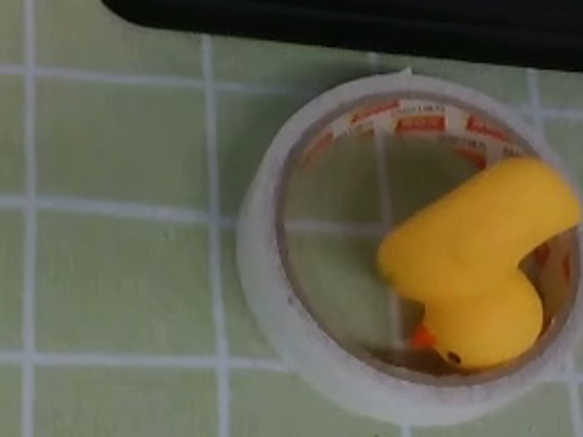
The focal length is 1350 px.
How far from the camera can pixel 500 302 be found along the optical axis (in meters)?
0.36

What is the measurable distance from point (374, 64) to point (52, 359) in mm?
137

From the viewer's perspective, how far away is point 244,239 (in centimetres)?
36.3

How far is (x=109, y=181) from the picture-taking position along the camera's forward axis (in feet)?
1.22

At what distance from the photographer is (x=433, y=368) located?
1.198ft

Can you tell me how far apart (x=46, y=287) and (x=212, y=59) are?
89 mm

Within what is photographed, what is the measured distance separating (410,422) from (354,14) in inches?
4.73

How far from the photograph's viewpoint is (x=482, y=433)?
36.7cm

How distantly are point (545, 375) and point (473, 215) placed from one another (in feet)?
0.16

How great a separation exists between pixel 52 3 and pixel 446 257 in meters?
0.14

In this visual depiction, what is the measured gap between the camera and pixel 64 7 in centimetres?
39.4

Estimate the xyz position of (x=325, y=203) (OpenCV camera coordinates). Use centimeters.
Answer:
(0.9, -0.4, 38.7)

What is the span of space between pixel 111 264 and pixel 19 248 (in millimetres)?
25

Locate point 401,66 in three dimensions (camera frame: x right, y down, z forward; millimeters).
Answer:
(33, -45, 415)

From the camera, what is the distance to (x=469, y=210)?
351mm

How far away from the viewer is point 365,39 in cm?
40.9

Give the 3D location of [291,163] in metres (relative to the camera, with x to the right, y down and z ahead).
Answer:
(0.000, -0.015, 0.370)

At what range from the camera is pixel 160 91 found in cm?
38.9
